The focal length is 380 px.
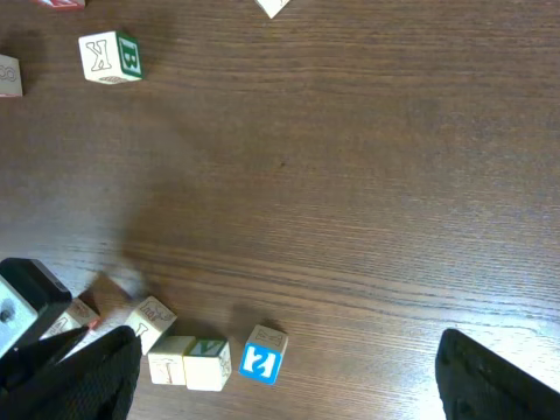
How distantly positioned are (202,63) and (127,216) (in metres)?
0.145

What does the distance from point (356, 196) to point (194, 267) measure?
0.150 meters

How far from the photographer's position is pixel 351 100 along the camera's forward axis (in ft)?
0.922

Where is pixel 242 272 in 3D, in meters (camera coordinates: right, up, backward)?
(-0.032, -0.052, -0.320)

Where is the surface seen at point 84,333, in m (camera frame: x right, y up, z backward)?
(-0.166, -0.105, -0.324)

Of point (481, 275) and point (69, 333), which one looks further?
point (69, 333)

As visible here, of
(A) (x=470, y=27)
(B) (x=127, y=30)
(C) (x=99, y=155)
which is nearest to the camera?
(A) (x=470, y=27)

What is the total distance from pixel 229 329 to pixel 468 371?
0.275 metres

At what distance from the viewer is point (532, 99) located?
258 millimetres

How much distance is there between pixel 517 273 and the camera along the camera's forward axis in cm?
27.8

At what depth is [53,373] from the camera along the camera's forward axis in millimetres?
68

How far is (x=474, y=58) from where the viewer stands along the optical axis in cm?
26.1

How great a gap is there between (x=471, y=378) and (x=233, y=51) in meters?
0.277

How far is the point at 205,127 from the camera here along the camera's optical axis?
306 millimetres

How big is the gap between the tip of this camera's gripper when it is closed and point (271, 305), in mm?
229

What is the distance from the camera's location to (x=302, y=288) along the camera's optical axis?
0.312 m

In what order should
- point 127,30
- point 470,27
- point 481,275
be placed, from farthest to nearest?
point 127,30 → point 481,275 → point 470,27

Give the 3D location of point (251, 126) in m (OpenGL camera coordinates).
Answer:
(-0.022, 0.066, -0.299)

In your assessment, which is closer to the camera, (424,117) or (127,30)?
(424,117)

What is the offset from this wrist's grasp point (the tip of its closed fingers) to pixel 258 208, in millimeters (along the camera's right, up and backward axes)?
(-19, 36, -213)

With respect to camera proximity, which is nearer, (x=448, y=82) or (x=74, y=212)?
(x=448, y=82)

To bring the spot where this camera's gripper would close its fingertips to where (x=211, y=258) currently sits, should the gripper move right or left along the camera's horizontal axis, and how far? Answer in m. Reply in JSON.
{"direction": "left", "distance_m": 0.059}

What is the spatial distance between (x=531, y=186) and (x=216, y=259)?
24.8cm

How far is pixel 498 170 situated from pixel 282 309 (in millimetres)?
198

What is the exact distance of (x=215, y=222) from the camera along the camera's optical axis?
317mm

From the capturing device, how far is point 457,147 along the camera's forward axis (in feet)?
0.892

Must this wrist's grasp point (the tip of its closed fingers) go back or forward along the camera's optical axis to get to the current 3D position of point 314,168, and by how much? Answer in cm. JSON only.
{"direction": "forward", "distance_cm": 20.0}
